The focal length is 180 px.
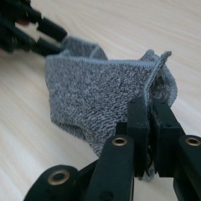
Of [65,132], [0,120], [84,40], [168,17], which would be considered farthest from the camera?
[168,17]

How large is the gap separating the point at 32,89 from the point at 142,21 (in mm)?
215

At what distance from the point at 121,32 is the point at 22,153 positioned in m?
0.23

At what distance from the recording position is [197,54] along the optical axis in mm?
257

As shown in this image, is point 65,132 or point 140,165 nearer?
point 140,165

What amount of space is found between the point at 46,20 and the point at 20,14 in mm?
33

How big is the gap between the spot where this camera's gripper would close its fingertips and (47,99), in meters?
0.17

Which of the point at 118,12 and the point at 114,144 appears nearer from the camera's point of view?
the point at 114,144

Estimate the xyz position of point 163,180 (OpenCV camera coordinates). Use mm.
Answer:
(63, 80, 173)

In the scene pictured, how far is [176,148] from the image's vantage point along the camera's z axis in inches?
2.69

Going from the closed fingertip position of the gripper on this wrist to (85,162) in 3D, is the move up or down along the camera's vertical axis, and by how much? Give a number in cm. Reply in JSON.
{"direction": "down", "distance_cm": 6.0}

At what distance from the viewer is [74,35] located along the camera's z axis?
1.039ft

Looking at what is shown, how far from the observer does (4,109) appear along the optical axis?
255 mm

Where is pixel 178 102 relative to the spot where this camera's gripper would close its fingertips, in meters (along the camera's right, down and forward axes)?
(0.072, -0.004, 0.109)

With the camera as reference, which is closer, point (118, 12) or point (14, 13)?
point (14, 13)

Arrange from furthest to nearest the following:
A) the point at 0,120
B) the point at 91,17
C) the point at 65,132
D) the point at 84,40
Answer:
the point at 91,17, the point at 84,40, the point at 0,120, the point at 65,132

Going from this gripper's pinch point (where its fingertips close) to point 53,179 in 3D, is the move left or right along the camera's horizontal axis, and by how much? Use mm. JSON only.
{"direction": "left", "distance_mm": 41}

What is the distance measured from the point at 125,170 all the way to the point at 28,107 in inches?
8.59

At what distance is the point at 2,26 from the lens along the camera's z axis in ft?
0.74

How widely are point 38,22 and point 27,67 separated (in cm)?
6.7

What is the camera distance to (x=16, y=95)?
0.27 metres

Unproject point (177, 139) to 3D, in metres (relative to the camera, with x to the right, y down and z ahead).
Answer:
(0.032, 0.016, 0.071)

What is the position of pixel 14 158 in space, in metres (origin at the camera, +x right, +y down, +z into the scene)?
(-0.092, 0.064, 0.215)

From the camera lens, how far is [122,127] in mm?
91

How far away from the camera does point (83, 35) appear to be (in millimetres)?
316

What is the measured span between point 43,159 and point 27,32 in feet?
0.77

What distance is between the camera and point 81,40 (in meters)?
0.29
